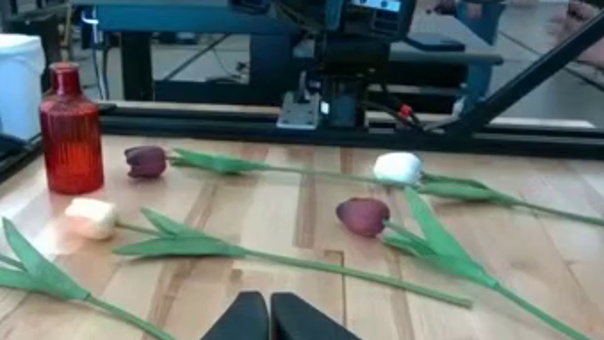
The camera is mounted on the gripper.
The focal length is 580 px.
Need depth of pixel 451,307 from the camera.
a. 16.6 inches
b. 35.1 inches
a
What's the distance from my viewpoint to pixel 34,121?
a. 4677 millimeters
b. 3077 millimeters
b
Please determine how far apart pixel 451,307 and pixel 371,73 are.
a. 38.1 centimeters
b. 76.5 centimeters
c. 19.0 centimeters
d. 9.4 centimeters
a
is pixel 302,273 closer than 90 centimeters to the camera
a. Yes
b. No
a
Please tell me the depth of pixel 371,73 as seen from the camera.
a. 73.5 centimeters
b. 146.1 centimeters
a
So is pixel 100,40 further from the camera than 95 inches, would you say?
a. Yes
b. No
b
